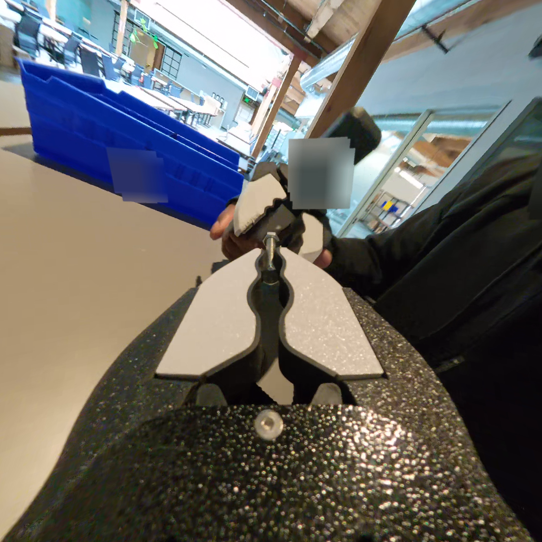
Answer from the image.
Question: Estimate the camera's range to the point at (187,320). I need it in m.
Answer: 0.081 meters.

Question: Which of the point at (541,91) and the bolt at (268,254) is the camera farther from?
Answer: The point at (541,91).

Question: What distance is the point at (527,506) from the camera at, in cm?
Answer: 18.2 centimeters.

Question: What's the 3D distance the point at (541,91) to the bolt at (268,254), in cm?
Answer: 273.4 centimeters.

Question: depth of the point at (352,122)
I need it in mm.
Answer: 204 millimeters.

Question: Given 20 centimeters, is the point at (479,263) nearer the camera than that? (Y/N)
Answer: N.

